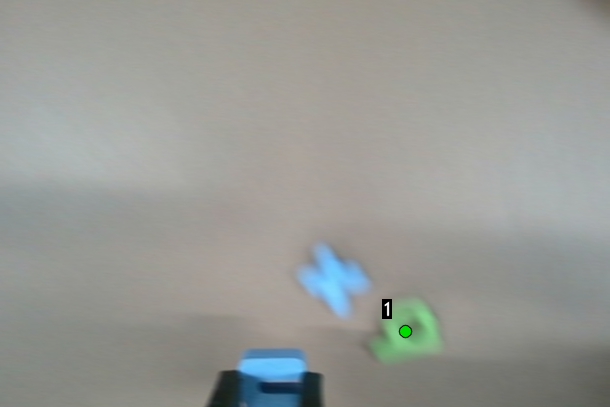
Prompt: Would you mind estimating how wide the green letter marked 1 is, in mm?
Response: 30

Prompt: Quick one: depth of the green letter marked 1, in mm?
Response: 209

